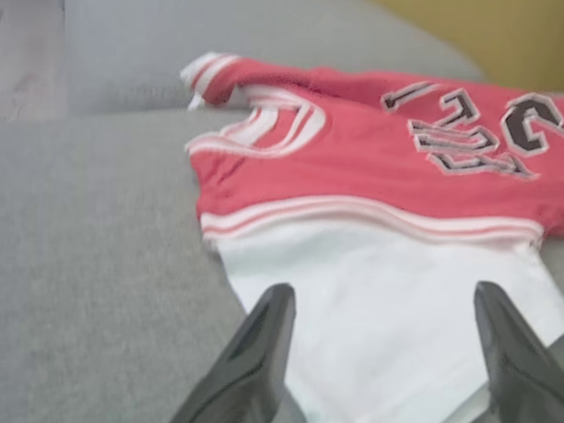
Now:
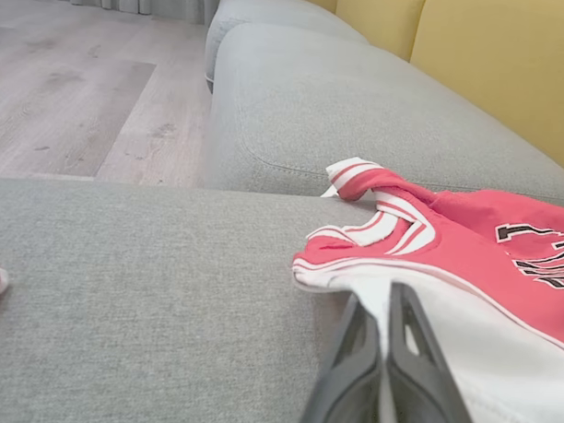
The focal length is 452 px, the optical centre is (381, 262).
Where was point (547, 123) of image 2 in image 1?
[437, 5]
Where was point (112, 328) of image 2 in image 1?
out of view
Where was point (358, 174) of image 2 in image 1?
[219, 71]
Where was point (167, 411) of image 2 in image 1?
out of view
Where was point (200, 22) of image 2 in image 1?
out of view
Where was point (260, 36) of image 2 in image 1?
out of view
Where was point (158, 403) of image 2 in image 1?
out of view
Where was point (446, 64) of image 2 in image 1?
out of view
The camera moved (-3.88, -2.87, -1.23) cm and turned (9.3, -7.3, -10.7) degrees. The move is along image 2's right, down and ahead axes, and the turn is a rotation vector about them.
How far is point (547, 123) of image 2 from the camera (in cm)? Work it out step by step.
Same point in image 1: (437, 5)
Lens distortion: small
Corrected for the turn = (437, 5) rotated by (-9.3, 7.3, 10.7) degrees = (529, 107)
Parallax in x = 529 − 547 = -18 px
Pixels from centre = 529 − 381 = 148 px
Depth = (focal length × move right − pixels from centre × move ahead) ÷ parallax = (452 × (-3.88) − 148 × (-1.23)) ÷ (-18) = (-1753.76 − (-182.04)) ÷ (-18) = -1571.72 ÷ (-18) = 87.3 cm
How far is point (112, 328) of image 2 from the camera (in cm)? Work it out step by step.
Same point in image 1: out of view, so can't triangulate
Estimated depth ≈ 19.3 cm
